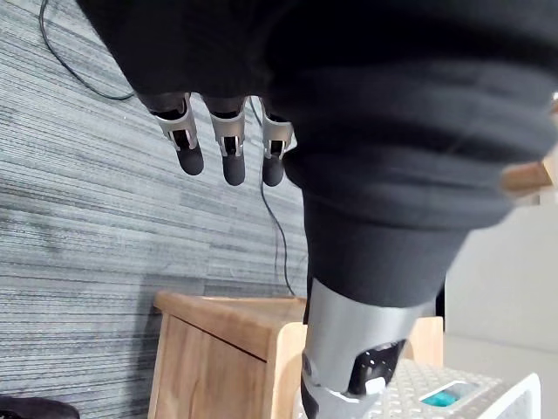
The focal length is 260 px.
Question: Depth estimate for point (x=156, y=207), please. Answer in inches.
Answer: 21.1

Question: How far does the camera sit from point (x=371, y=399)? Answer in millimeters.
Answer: 75

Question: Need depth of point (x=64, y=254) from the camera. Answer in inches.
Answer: 17.5

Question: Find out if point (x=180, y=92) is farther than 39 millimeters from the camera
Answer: yes

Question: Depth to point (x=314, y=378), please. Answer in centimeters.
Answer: 7.8

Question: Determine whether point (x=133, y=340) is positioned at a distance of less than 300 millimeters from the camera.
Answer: no

